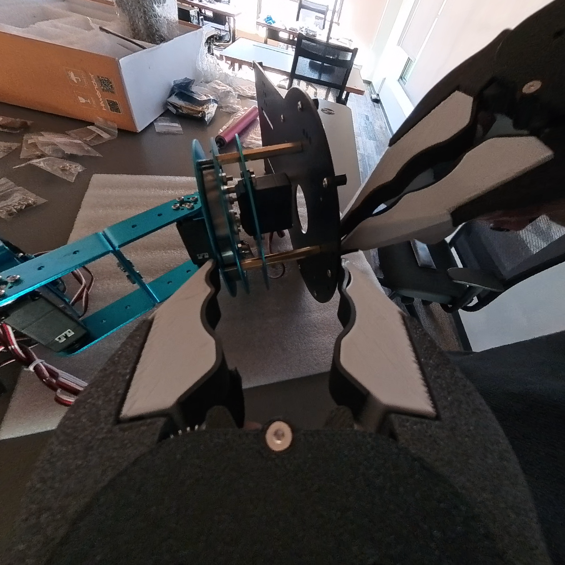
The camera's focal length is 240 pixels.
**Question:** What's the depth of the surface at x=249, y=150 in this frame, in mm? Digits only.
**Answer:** 148

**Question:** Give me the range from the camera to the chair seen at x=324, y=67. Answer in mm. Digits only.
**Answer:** 1878

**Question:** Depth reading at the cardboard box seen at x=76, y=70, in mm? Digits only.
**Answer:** 310

